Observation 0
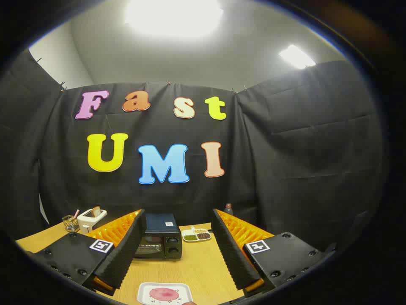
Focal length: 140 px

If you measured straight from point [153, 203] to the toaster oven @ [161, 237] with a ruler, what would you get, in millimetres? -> approximately 489 mm
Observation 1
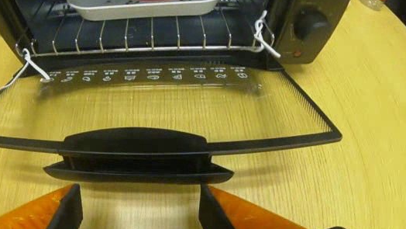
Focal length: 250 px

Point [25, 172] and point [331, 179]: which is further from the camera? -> point [331, 179]
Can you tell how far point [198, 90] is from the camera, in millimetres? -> approximately 243 mm
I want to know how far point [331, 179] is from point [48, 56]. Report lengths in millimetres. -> approximately 305 mm
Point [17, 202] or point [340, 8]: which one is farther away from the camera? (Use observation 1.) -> point [340, 8]
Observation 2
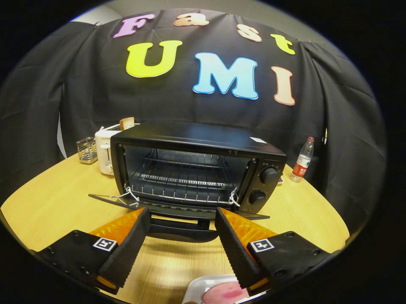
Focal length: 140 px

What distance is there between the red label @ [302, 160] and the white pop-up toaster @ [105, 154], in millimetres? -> approximately 700 mm
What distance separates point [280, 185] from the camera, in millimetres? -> approximately 427 mm
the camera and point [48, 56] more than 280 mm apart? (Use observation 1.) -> no
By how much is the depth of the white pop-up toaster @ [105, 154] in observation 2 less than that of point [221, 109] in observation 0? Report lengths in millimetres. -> 971 mm
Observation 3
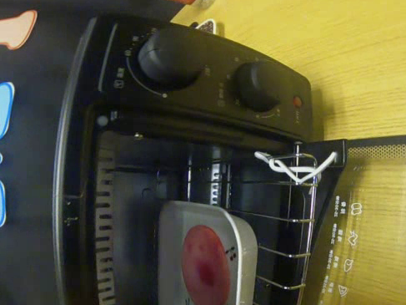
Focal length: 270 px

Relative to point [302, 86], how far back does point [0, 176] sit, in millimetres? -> approximately 287 mm
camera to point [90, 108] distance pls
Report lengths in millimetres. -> approximately 126 mm
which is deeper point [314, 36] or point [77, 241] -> point [314, 36]
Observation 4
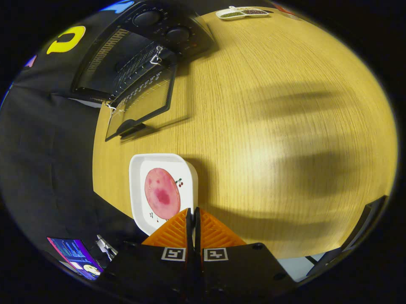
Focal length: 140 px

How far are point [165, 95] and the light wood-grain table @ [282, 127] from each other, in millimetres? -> approximately 150 mm
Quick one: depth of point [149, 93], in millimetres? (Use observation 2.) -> approximately 622 mm
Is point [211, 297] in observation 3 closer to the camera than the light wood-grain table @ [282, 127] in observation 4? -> no
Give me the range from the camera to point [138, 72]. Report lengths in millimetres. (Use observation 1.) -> approximately 238 mm
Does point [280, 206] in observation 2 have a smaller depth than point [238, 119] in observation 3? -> no
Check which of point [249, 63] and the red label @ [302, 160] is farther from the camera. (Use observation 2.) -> point [249, 63]
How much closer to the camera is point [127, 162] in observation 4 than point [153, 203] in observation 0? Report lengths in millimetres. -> 535 mm
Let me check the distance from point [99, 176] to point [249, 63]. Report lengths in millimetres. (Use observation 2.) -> approximately 973 mm
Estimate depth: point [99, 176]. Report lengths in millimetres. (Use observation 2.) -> approximately 346 mm
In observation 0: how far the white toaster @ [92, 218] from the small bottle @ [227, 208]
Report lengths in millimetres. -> approximately 702 mm
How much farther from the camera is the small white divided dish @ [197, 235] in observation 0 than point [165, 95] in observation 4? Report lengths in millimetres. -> 470 mm
